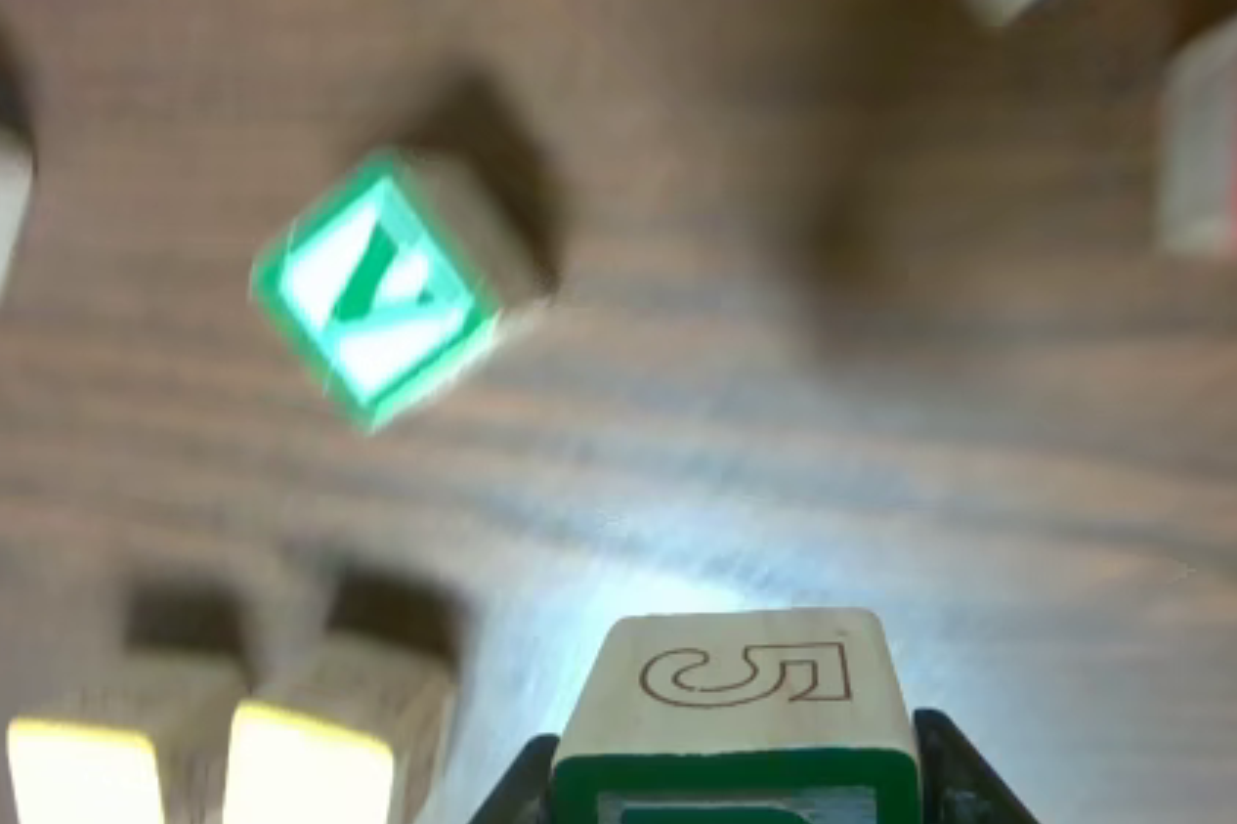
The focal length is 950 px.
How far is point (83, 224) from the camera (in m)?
0.179
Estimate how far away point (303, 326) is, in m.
0.146
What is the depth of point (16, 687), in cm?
20.8
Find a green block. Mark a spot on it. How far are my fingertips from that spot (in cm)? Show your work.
Where the fingertips would meet: at (709, 806), depth ≈ 9.5 cm
Green block: at (400, 285), depth ≈ 14.2 cm
Ahead = object depth − fingertip depth = 14.2 − 9.5 = 4.7 cm
Right of the fingertips ≈ -4.6 cm
Down from the fingertips ≈ -6.0 cm
Total distance = √(ahead² + right² + down²) = √(4.7² + (-4.6)² + (-6.0)²) = 8.9 cm
